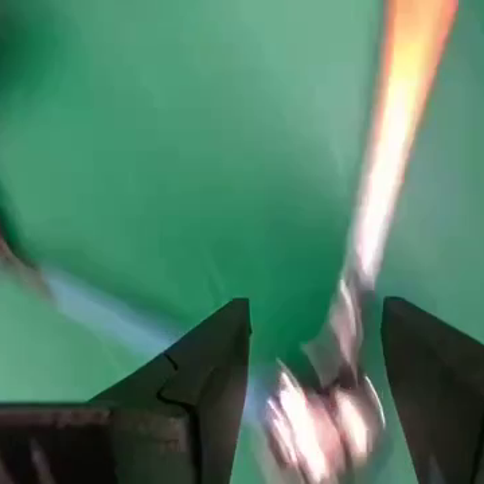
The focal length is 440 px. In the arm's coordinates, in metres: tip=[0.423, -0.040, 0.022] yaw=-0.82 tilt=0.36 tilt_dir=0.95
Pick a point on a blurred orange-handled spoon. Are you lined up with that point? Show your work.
Blurred orange-handled spoon: pixel (366, 227)
Spot straight below the gripper: (310, 307)
Error right in the picture ≈ 0.017 m
Error up in the picture ≈ 0.024 m
Picture right, in the arm's axes = (cos(yaw), sin(yaw)) = (cos(-0.82), sin(-0.82)) = (0.682, -0.731)
Picture up, in the arm's axes = (-sin(yaw), cos(yaw)) = (0.731, 0.682)
Move = error right · picture right + error up · picture up = 0.017 · (0.682, -0.731) + 0.024 · (0.731, 0.682) = (0.029, 0.004) m
Target = tip + move = (0.423, -0.040) + (0.029, 0.004) = (0.452, -0.036) m
Distance to move = √(0.029² + 0.004²) = 0.029 m
Lined up (within 0.02 m)? 0.029 ≥ 0.02, so no
